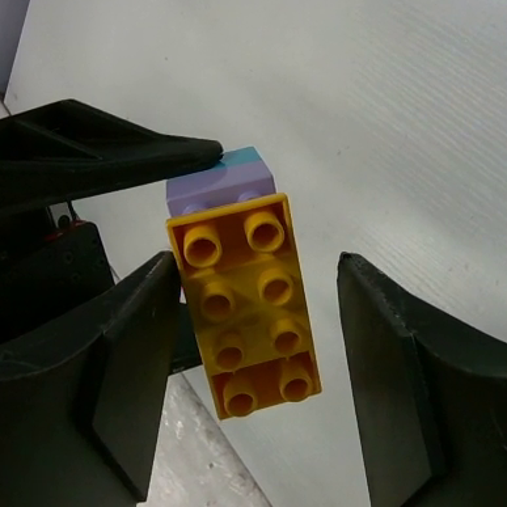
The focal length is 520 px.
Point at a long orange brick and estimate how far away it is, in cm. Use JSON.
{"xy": [243, 305], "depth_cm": 14.0}
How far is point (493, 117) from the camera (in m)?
0.286
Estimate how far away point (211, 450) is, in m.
0.451
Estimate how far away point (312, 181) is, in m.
0.371
